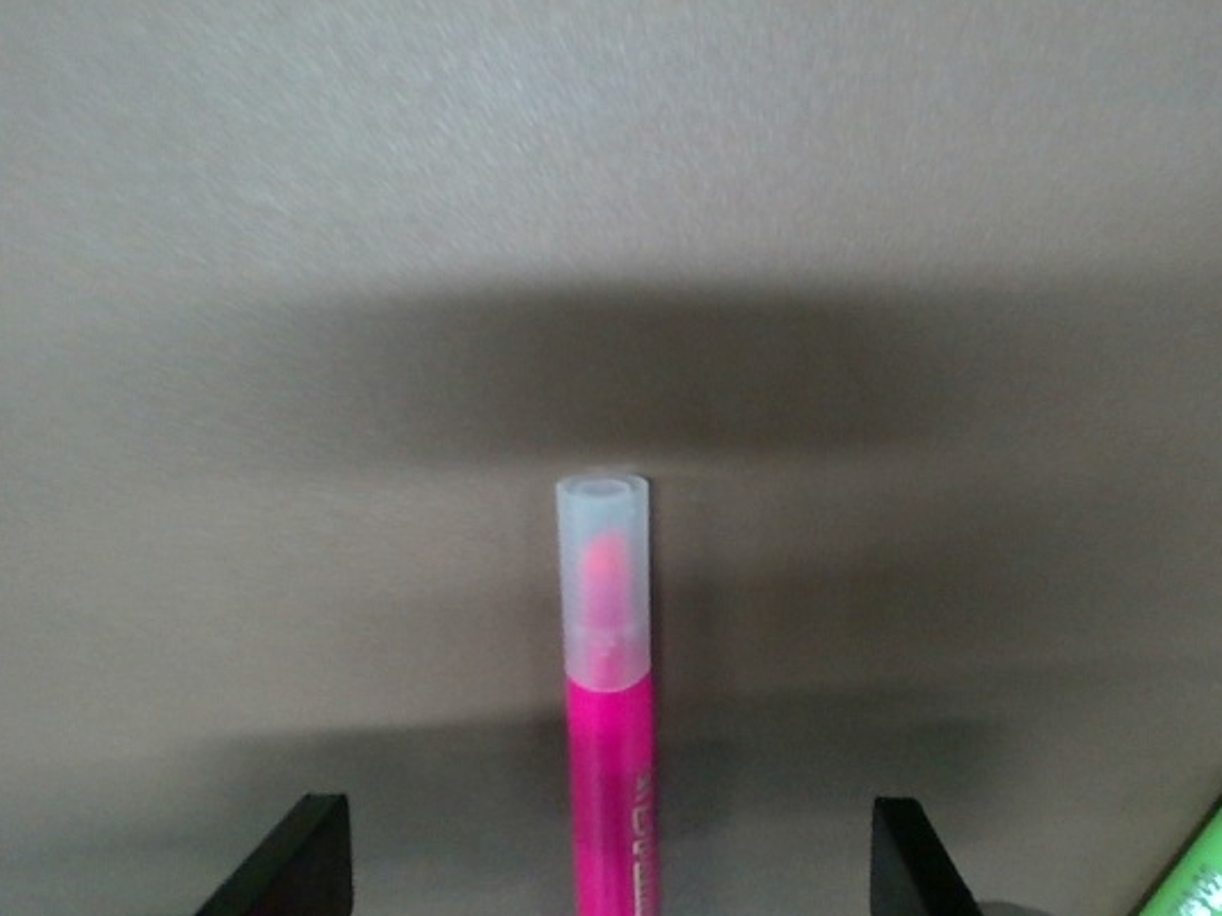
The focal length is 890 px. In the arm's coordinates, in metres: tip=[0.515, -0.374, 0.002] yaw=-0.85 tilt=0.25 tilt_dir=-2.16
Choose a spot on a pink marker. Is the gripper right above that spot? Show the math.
Pink marker: pixel (599, 508)
Where the gripper would land: (613, 817)
Error right in the image ≈ 0.000 m
Error up in the image ≈ 0.061 m
Image right, in the arm's axes = (cos(yaw), sin(yaw)) = (cos(-0.85), sin(-0.85)) = (0.660, -0.751)
Image up, in the arm's axes = (-sin(yaw), cos(yaw)) = (0.751, 0.660)
Move = error right × image right + error up × image up = 0.000 × (0.660, -0.751) + 0.061 × (0.751, 0.660) = (0.046, 0.040) m
Goal = tip + move = (0.515, -0.374) + (0.046, 0.040) = (0.561, -0.334) m
Length of the move = √(0.046² + 0.040²) = 0.061 m
Lined up (within 0.02 m)? 0.061 ≥ 0.02, so no
